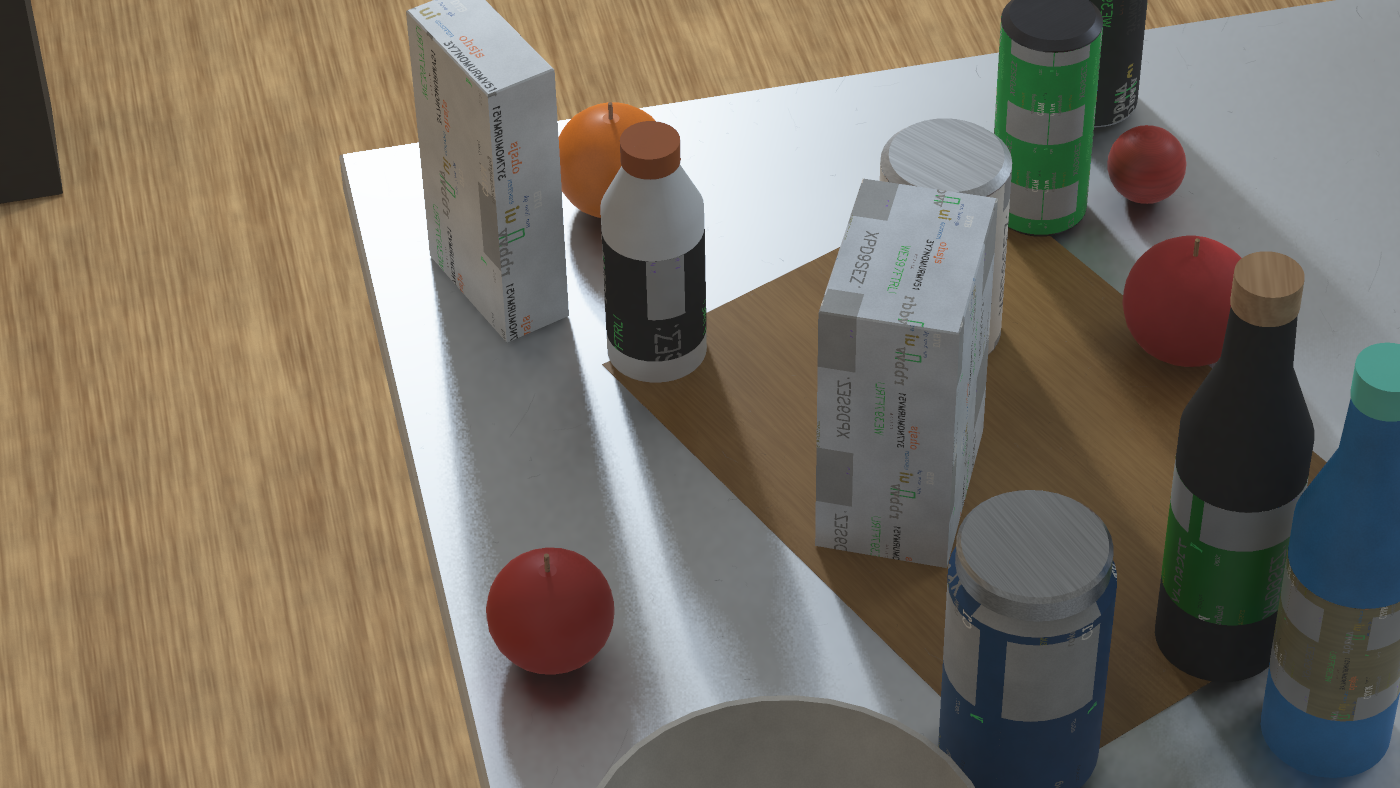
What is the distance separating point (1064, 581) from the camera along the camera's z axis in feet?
4.51

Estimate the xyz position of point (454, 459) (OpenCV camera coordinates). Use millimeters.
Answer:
(-125, 33, 1635)

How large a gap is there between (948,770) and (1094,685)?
0.07 metres

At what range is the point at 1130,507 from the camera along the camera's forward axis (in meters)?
1.60

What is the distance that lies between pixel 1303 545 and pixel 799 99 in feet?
1.78

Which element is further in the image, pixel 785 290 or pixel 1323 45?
pixel 1323 45

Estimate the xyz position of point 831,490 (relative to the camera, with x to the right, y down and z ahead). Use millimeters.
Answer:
(64, 47, 1557)

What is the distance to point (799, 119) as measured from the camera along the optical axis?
1828 mm

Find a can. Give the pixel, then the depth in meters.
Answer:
[1048,109], 1.685 meters

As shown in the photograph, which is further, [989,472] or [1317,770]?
[989,472]

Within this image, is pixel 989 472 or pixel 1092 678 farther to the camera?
pixel 989 472

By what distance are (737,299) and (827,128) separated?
0.15 m

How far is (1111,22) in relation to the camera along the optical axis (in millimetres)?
1762

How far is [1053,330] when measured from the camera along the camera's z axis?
1697 millimetres

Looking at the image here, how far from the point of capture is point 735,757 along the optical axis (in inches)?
57.16

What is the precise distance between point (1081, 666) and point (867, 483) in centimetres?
18.5

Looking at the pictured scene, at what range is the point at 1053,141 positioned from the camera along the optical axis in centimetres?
170.0

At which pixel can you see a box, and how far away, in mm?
(903, 371), 1491 mm

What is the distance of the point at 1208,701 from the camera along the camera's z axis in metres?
1.51
